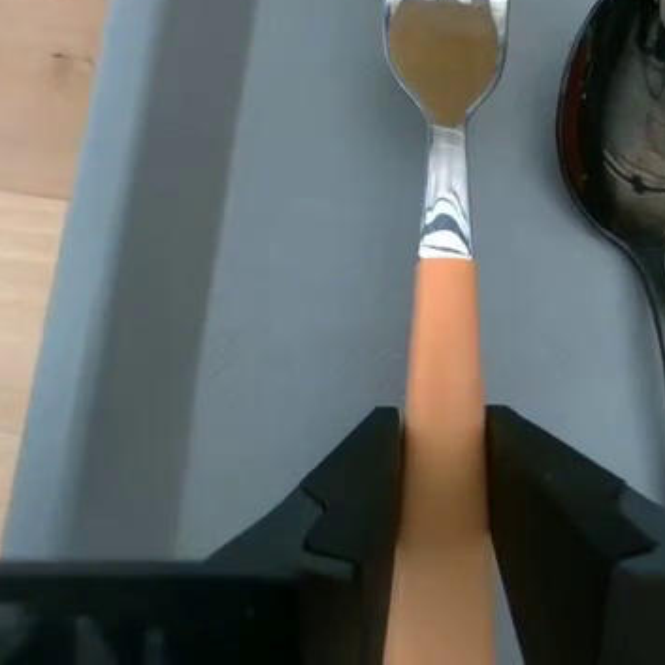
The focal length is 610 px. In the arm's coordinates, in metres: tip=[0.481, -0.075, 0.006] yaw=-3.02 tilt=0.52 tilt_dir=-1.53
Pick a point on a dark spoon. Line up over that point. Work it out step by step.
Dark spoon: at (643, 106)
Spot straight below the gripper: (447, 431)
Offset right in the image ≈ 0.040 m
Offset up in the image ≈ 0.065 m
Image right, in the arm's axes = (cos(yaw), sin(yaw)) = (cos(-3.02), sin(-3.02)) = (-0.993, -0.121)
Image up, in the arm's axes = (-sin(yaw), cos(yaw)) = (0.121, -0.993)
Move = offset right × image right + offset up × image up = 0.040 × (-0.993, -0.121) + 0.065 × (0.121, -0.993) = (-0.032, -0.069) m
Goal = tip + move = (0.481, -0.075) + (-0.032, -0.069) = (0.449, -0.144) m
Length of the move = √((-0.032)² + (-0.069)²) = 0.076 m
Lined up before moving (within 0.02 m)? 0.076 ≥ 0.02, so no
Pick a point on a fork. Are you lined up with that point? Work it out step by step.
Fork: at (447, 27)
Spot straight below the gripper: (447, 431)
Offset right in the image ≈ -0.001 m
Offset up in the image ≈ 0.073 m
Image right, in the arm's axes = (cos(yaw), sin(yaw)) = (cos(-3.02), sin(-3.02)) = (-0.993, -0.121)
Image up, in the arm's axes = (-sin(yaw), cos(yaw)) = (0.121, -0.993)
Move = offset right × image right + offset up × image up = -0.001 × (-0.993, -0.121) + 0.073 × (0.121, -0.993) = (0.010, -0.072) m
Goal = tip + move = (0.481, -0.075) + (0.010, -0.072) = (0.491, -0.147) m
Length of the move = √(0.010² + (-0.072)²) = 0.073 m
Lined up (within 0.02 m)? 0.073 ≥ 0.02, so no
